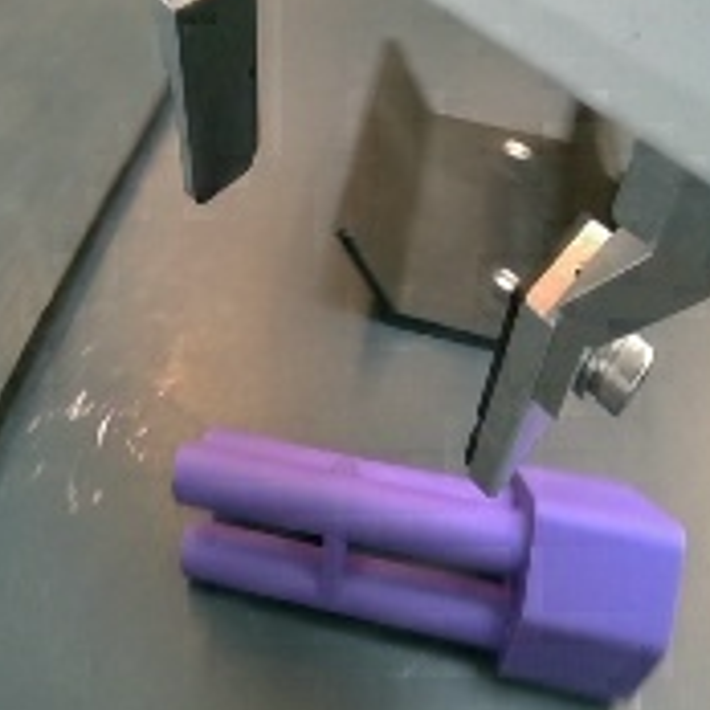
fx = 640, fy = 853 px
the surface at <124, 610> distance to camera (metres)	0.214
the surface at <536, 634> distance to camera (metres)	0.188
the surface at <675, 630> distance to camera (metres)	0.227
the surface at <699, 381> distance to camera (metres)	0.287
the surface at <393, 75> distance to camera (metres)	0.333
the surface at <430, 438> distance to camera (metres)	0.261
